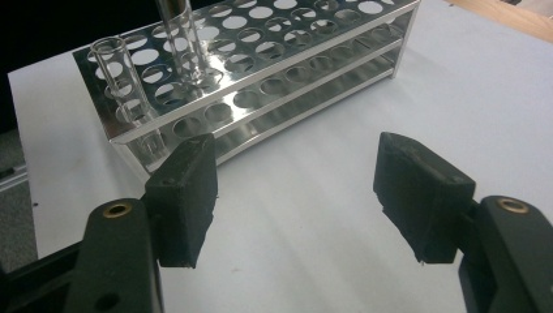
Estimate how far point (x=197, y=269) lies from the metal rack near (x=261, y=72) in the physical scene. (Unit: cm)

Approximately 12.9 cm.

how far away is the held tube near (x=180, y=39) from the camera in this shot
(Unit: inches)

Approximately 5.8 in.

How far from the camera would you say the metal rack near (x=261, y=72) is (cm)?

Approximately 17.6 cm.

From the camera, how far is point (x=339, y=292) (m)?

Approximately 0.163 m.

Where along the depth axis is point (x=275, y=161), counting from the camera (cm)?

Approximately 22.3 cm.

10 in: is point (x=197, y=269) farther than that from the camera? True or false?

False.

